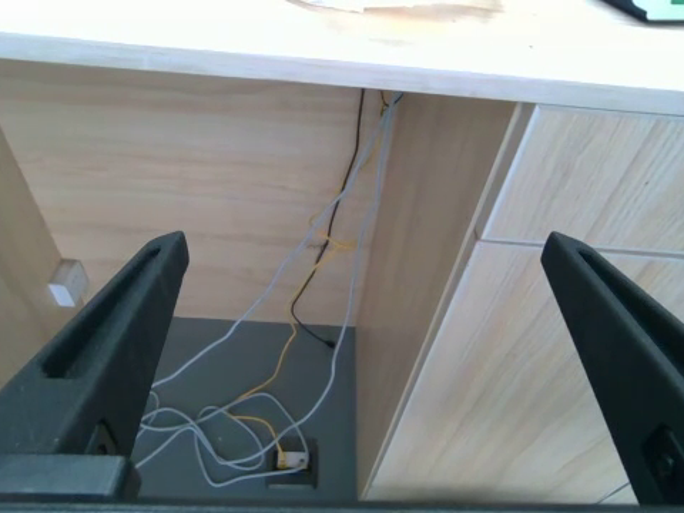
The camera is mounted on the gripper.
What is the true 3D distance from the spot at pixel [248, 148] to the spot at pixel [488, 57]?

662 millimeters

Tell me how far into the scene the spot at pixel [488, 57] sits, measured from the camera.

320 millimeters

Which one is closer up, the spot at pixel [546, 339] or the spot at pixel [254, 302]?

The spot at pixel [546, 339]

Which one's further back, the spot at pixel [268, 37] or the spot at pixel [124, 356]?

The spot at pixel [268, 37]

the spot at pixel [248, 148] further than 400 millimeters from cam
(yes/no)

Yes

